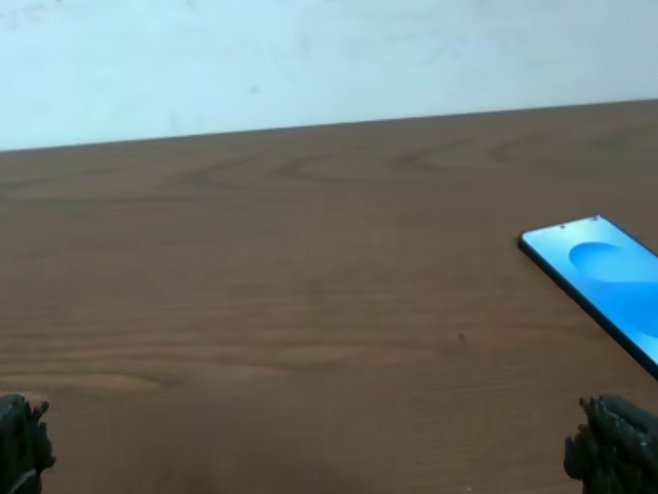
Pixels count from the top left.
Of the pair the spot at (x=483, y=391) and the spot at (x=182, y=142), the one farther out is the spot at (x=182, y=142).
When the spot at (x=93, y=62) and the spot at (x=233, y=465) are compared by distance to the camera, the closer is the spot at (x=233, y=465).
The depth of the spot at (x=426, y=62) is 598 mm.
Along the camera's viewing axis, the spot at (x=168, y=409) is 303 mm out.
The distance between the lens and the spot at (x=216, y=200) is 485 mm.
The segment joining the spot at (x=93, y=62) and the spot at (x=233, y=465) has a length of 435 mm.
